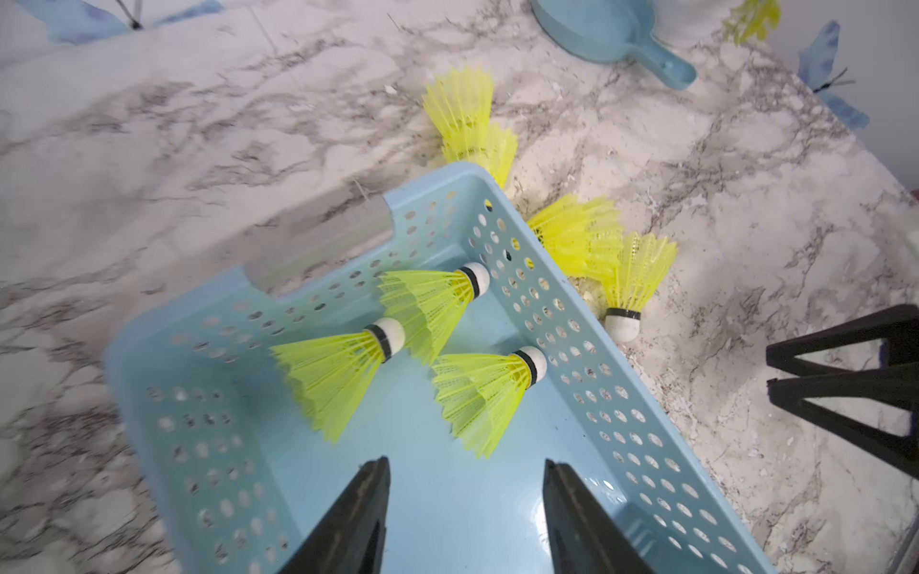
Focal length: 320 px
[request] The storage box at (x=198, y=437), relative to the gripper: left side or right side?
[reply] left
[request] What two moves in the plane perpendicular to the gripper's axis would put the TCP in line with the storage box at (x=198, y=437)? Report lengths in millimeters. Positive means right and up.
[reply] [-133, -46]
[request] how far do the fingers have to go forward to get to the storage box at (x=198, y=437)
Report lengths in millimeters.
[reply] 51
